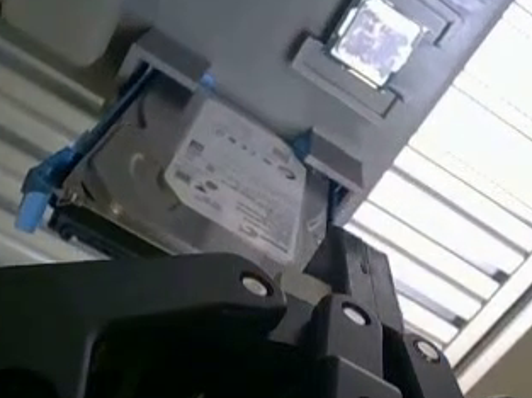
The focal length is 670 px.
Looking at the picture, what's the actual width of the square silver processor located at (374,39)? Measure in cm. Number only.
3.5

